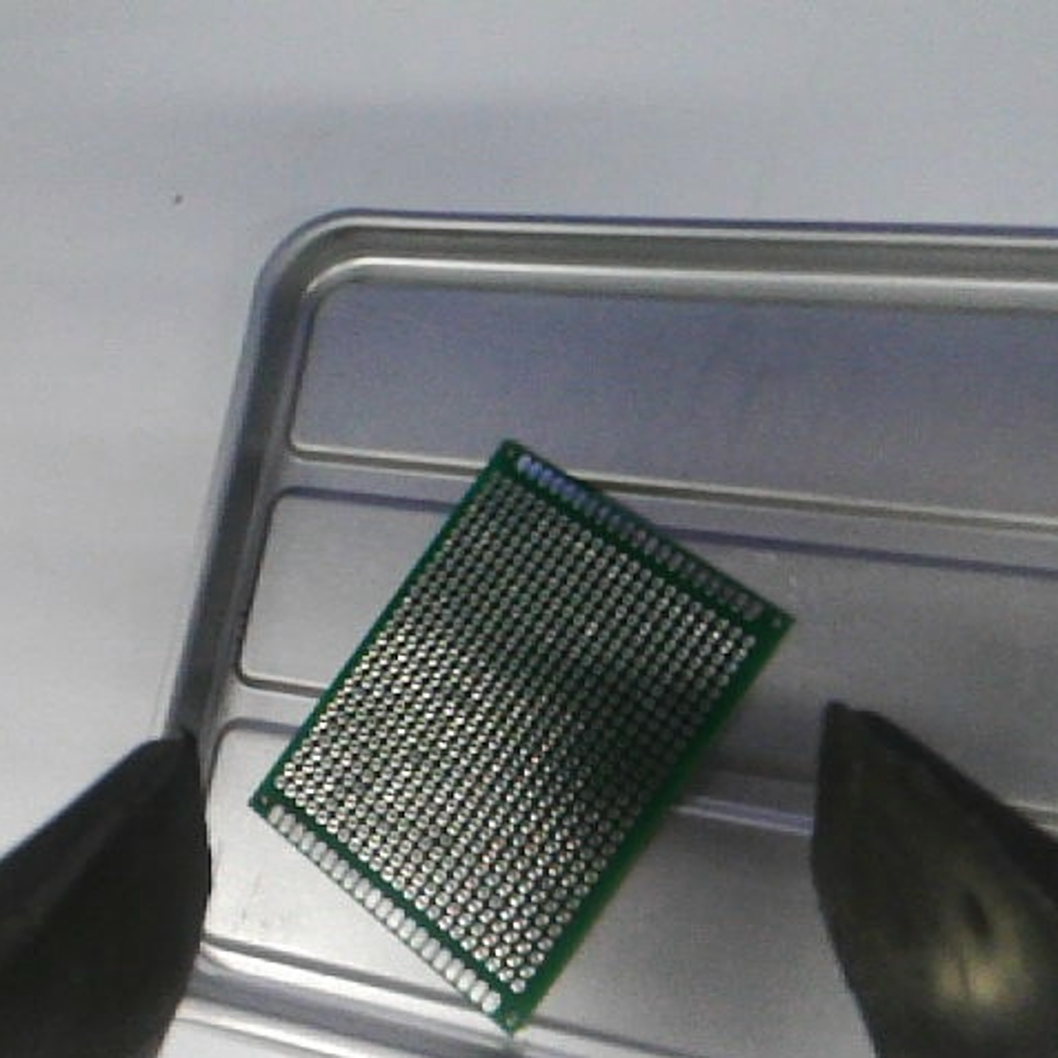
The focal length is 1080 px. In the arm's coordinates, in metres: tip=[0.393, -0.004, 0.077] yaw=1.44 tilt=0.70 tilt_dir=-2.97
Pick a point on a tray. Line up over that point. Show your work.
Tray: at (932, 438)
Where the gripper would land: (612, 818)
Error right in the image ~ 0.059 m
Error up in the image ~ 0.061 m
Image right, in the arm's axes = (cos(yaw), sin(yaw)) = (cos(1.44), sin(1.44)) = (0.130, 0.991)
Image up, in the arm's axes = (-sin(yaw), cos(yaw)) = (-0.991, 0.130)
Move = error right * image right + error up * image up = 0.059 * (0.130, 0.991) + 0.061 * (-0.991, 0.130) = (-0.053, 0.066) m
Goal = tip + move = (0.393, -0.004) + (-0.053, 0.066) = (0.340, 0.062) m
Length of the move = sqrt((-0.053)**2 + 0.066**2) = 0.085 m
Lined up to begin with (within 0.02 m)? 0.085 >= 0.02, so no
